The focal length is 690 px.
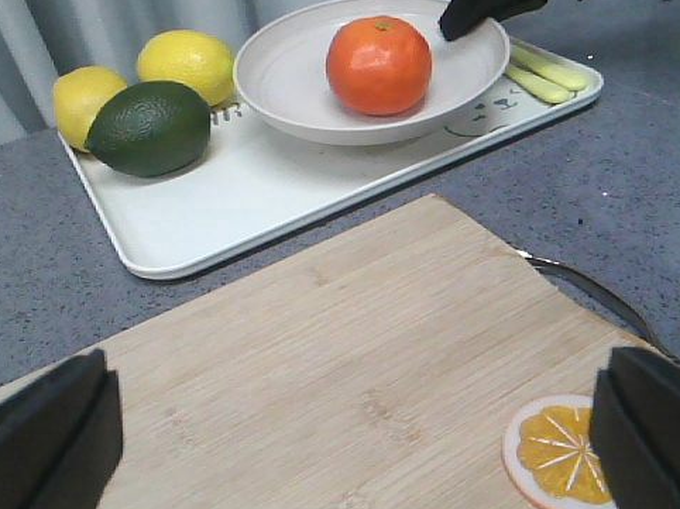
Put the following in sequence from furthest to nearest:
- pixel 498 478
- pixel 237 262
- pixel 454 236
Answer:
pixel 237 262, pixel 454 236, pixel 498 478

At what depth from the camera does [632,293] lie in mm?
353

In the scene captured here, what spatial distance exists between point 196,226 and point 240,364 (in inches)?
5.62

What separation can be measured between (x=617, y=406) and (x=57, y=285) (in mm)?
393

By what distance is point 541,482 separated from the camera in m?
0.27

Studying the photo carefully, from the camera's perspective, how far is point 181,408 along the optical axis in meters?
0.32

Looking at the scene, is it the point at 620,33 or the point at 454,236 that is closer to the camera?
the point at 454,236

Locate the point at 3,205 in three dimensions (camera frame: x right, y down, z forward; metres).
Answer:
(-0.245, -0.036, 0.511)

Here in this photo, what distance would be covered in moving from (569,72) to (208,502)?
1.375 feet

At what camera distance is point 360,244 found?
0.40 meters

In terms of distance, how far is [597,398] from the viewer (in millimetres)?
100

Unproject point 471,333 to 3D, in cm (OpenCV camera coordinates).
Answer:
(6.4, 3.8, 33.3)

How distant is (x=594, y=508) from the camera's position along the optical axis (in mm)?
253

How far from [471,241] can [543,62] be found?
24.1 cm

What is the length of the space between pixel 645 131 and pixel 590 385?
244 mm

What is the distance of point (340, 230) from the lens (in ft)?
1.43

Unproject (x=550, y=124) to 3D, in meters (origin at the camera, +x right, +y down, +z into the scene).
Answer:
(0.153, -0.094, 0.497)

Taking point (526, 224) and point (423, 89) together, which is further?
point (423, 89)

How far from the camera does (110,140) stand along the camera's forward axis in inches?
18.54

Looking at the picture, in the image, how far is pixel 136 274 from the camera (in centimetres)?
41.3

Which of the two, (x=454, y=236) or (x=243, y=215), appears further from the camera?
(x=243, y=215)

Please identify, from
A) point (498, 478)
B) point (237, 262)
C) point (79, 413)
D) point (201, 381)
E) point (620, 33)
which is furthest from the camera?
point (620, 33)

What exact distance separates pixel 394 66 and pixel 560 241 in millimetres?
162
